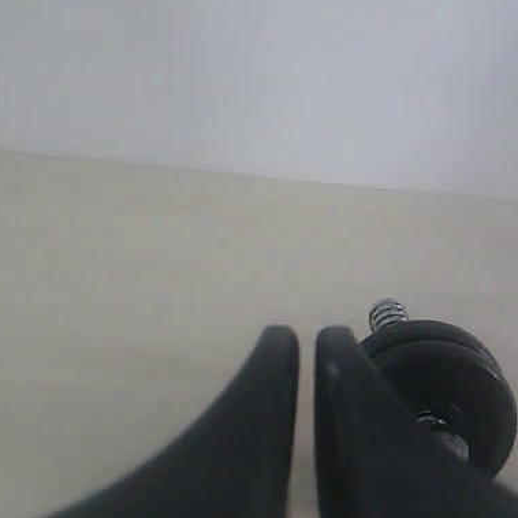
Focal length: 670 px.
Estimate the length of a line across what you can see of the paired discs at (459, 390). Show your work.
Physical size ≈ 10.0 cm
Opposite edges: (373, 304), (513, 444)
Size in pixels = √((513 − 373)² + (444 − 304)²) = 198 px
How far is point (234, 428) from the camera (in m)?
0.086
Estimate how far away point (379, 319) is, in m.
0.343
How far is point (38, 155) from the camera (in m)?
0.669
